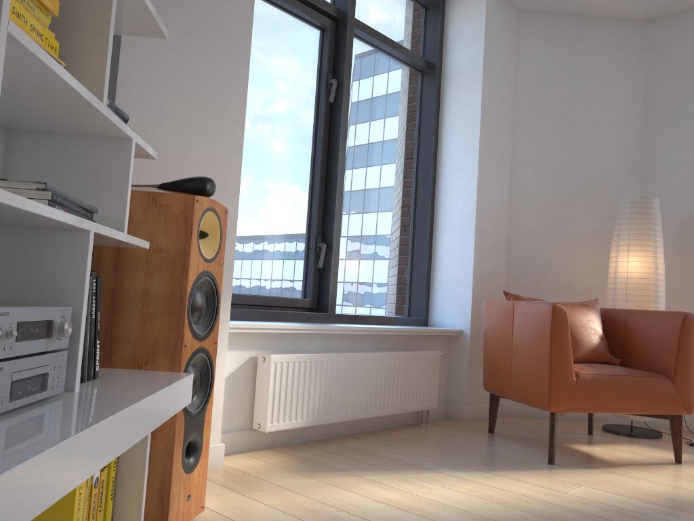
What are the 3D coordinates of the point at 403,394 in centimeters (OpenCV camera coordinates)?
(33, 79, 353)

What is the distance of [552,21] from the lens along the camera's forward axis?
4.51 meters

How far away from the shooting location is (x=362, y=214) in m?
3.92

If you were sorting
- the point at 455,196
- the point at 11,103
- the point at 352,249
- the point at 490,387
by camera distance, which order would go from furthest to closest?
the point at 455,196, the point at 352,249, the point at 490,387, the point at 11,103

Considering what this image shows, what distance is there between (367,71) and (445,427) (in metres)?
2.34

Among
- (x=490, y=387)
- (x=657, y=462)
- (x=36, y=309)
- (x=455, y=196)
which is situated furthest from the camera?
(x=455, y=196)

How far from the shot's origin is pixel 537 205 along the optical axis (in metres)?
4.40

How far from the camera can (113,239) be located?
143cm

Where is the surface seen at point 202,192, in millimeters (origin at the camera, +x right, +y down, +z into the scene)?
(-451, -212, 1873)

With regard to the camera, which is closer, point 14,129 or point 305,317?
point 14,129

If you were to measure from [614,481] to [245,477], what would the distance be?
1.64 meters

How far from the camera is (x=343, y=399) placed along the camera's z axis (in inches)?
124

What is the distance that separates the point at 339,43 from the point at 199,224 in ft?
7.39

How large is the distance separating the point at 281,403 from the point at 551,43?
11.1ft

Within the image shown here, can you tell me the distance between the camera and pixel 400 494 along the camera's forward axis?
91.3 inches

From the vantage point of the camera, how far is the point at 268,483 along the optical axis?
2.35 metres

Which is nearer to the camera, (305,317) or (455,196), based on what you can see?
(305,317)

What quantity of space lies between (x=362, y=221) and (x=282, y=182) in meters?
0.70

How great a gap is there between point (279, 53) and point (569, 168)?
232 centimetres

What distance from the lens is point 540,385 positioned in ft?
9.82

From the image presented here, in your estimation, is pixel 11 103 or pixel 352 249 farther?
pixel 352 249

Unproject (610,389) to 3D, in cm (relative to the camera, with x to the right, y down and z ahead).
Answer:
(132, 65, 301)

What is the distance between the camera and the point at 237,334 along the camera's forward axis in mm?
2790
